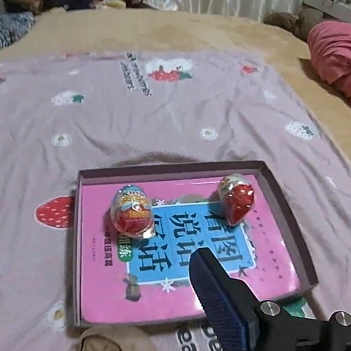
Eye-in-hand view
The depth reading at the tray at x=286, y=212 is 410 mm.
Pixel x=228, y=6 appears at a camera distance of 2375 mm.
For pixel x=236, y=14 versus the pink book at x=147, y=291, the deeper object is pixel x=236, y=14.
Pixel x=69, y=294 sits 292 mm from the camera.
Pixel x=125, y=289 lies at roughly 313 mm from the camera.
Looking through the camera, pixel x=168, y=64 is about 758 mm away.
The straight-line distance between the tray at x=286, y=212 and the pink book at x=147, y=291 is 239 mm.
